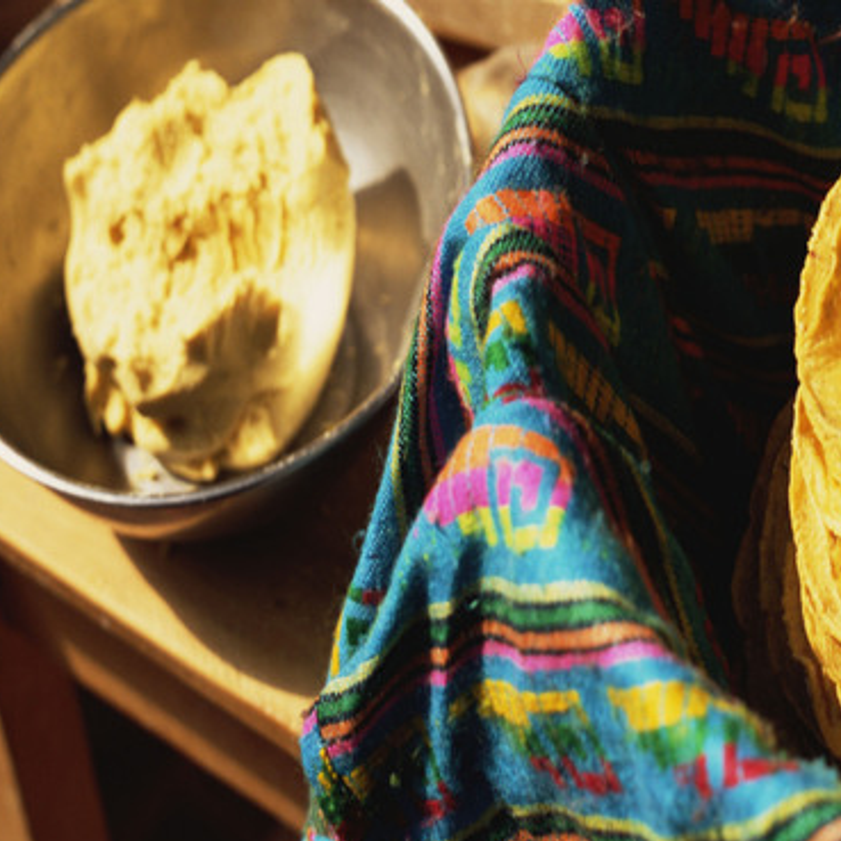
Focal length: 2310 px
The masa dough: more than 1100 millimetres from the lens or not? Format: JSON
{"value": false}

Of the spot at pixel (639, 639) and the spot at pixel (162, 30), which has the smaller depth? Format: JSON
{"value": "spot at pixel (639, 639)"}

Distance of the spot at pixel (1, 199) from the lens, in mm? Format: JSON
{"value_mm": 751}

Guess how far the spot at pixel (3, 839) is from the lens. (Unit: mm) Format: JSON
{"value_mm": 853}

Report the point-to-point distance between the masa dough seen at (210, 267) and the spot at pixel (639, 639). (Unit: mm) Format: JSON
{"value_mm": 288}

